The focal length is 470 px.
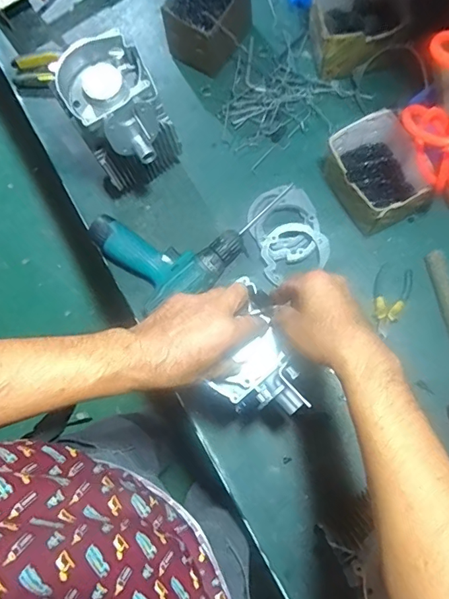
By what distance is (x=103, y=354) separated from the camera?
1.350ft

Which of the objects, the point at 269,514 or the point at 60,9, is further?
the point at 60,9

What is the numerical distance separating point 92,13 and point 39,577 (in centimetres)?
95.4

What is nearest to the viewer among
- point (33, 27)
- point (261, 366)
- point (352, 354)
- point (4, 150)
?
point (352, 354)

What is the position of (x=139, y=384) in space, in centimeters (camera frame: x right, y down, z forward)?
(-7.5, 7.7, 42.6)

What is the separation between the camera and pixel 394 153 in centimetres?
74.8

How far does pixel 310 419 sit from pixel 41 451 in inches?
17.13

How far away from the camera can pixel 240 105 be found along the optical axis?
0.83 m

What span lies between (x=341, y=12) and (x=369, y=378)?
715 millimetres

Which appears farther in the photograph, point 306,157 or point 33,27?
point 33,27

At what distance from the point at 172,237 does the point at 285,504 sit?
464mm

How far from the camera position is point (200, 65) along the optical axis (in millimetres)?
845

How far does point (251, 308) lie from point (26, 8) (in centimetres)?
78.9

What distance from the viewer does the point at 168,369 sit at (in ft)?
1.43

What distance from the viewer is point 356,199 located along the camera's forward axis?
2.309 feet

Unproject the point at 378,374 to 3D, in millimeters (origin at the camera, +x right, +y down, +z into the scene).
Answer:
(128, 62, 378)

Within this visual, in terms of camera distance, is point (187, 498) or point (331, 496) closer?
point (331, 496)

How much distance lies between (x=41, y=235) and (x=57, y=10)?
31.25 inches

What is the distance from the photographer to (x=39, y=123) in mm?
857

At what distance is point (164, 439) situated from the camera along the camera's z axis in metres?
1.15

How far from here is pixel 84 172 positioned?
84.3 cm

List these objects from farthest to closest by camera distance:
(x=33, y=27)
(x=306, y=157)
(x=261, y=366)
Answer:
(x=33, y=27) → (x=306, y=157) → (x=261, y=366)

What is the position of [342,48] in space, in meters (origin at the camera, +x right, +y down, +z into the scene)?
(0.191, -0.404, 0.760)
